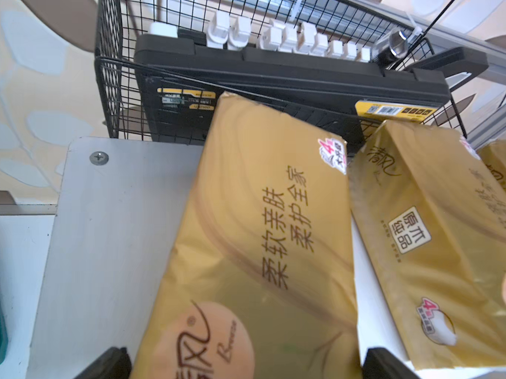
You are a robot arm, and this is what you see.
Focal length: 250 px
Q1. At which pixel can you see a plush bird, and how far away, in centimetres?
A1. I can't tell, because I don't see any plush bird.

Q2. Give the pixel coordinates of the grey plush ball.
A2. I can't find the grey plush ball in this picture.

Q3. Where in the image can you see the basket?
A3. (109, 95)

